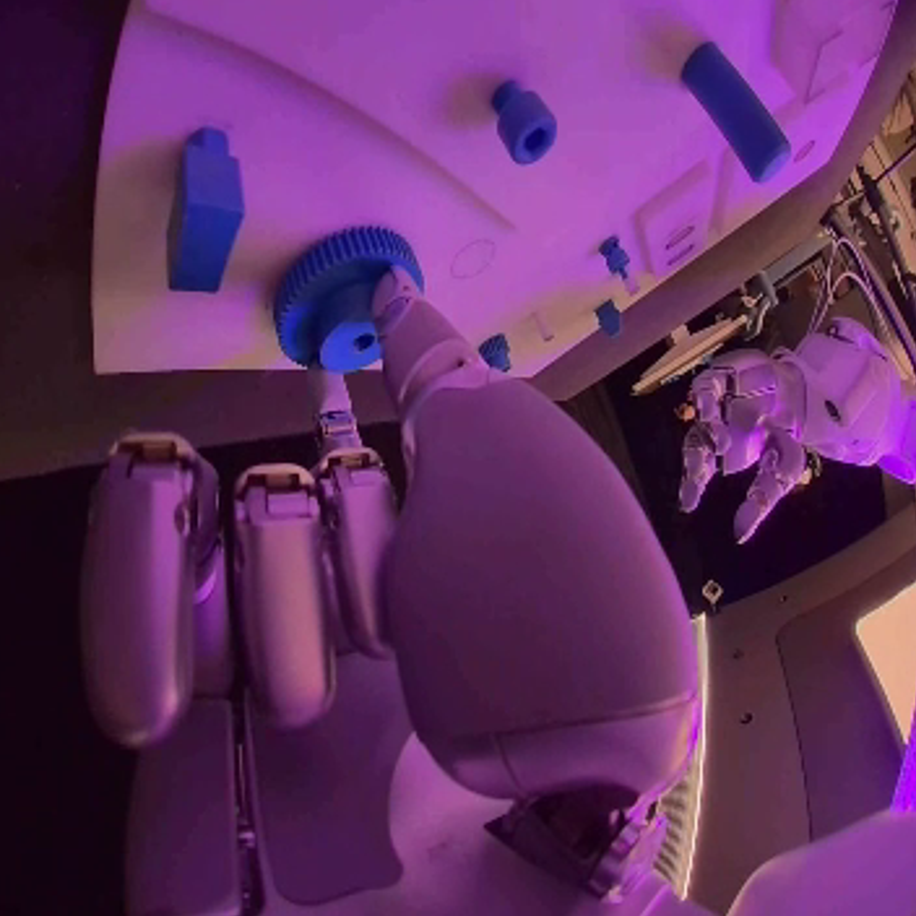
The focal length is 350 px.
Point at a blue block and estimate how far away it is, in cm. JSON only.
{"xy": [204, 206], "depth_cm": 5.4}
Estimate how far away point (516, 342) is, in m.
0.28
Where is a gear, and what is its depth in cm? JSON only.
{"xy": [347, 295], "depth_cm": 11.6}
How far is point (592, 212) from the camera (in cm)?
14.8
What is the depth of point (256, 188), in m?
0.08
